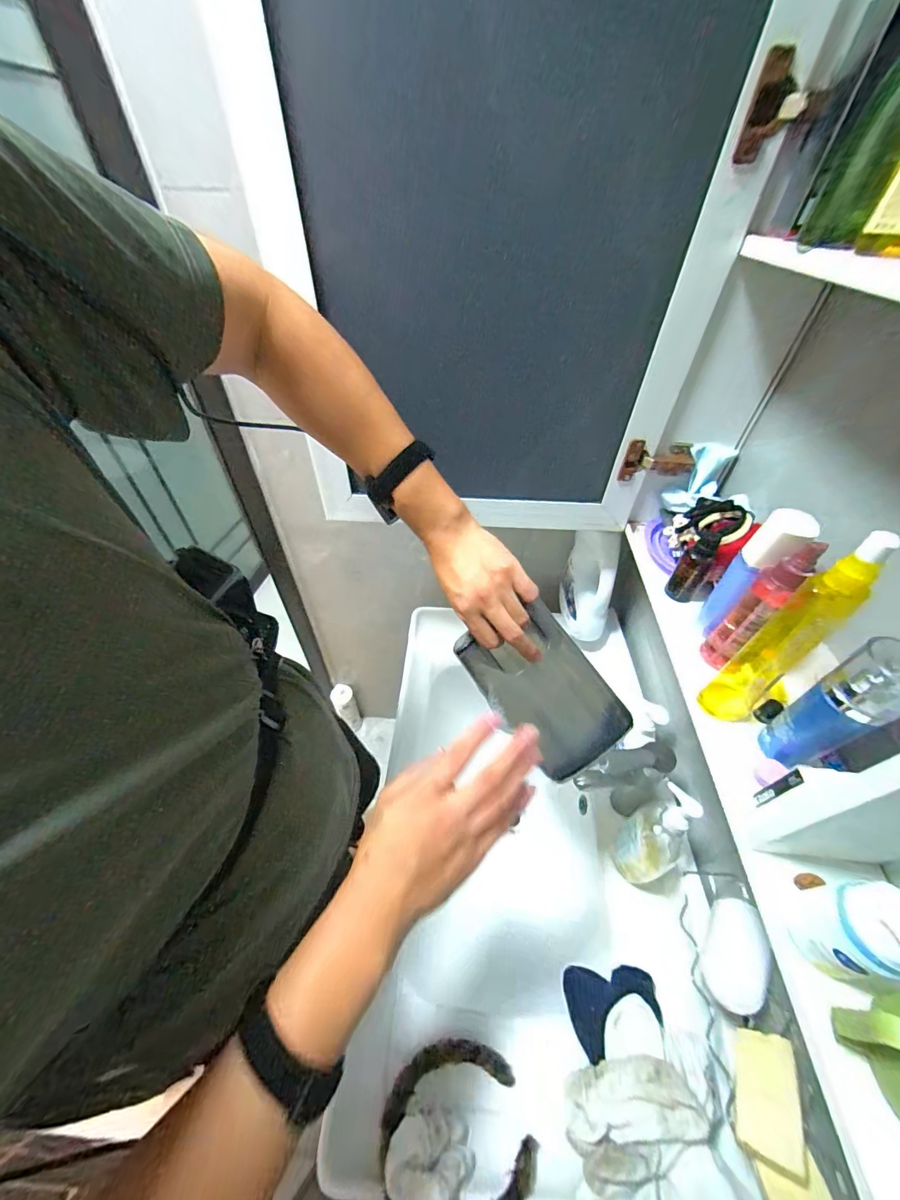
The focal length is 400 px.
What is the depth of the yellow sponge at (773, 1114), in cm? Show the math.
Edge pixels: (760, 1032), (774, 1170)
Real span: about 13.2 cm
Span in pixels = sqrt((774 - 760)^2 + (1170 - 1032)^2) = 139 px
Distance = focal length * real span / span in pixels = 400 * 13.2 / 139 = 38.0 cm
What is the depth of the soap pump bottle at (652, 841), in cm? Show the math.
Edge pixels: (691, 797), (622, 878)
Real span: about 14.6 cm
Span in pixels = sqrt((691 - 622)^2 + (878 - 797)^2) = 106 px
Distance = focal length * real span / span in pixels = 400 * 14.6 / 106 = 55.1 cm
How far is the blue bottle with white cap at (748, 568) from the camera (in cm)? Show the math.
Edge pixels: (699, 623), (815, 519)
Real span: about 16.7 cm
Span in pixels = sqrt((815 - 699)^2 + (623 - 519)^2) = 156 px
Distance = focal length * real span / span in pixels = 400 * 16.7 / 156 = 42.8 cm
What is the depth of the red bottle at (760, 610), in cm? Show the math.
Edge pixels: (817, 541), (709, 664)
Real span: about 16.6 cm
Span in pixels = sqrt((817 - 709)^2 + (664 - 541)^2) = 164 px
Distance = focal length * real span / span in pixels = 400 * 16.6 / 164 = 40.5 cm
